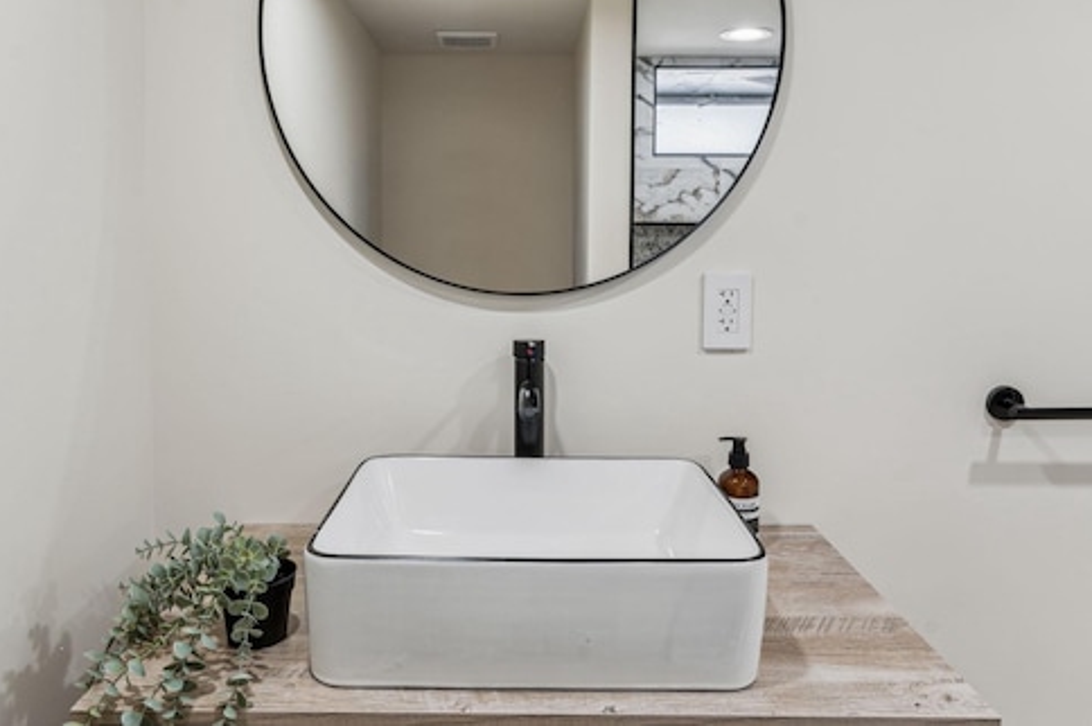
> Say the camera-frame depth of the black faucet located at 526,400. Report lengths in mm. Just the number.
1350
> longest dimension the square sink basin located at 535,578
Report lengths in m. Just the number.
0.466
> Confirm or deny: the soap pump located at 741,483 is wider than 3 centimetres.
yes
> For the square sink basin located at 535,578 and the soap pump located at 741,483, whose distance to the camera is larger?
soap pump
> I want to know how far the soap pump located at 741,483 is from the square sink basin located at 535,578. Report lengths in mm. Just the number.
463
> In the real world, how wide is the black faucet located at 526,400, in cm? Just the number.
4.0
